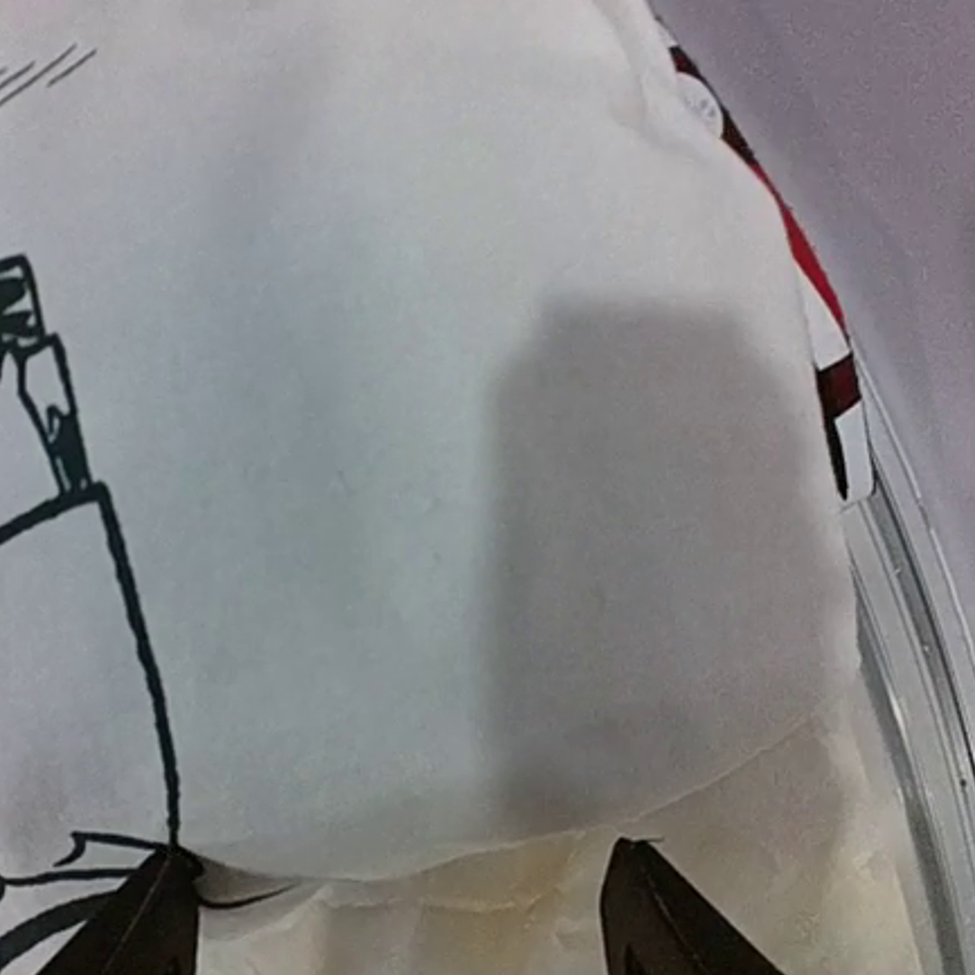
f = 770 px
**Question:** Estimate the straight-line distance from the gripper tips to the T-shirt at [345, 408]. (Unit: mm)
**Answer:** 63

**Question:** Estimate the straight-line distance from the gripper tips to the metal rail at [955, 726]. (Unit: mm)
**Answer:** 173

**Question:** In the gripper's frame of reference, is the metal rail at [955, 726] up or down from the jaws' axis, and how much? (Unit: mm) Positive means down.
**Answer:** 42

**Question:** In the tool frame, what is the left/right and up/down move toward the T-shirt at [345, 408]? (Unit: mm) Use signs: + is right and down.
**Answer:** (-6, -59)

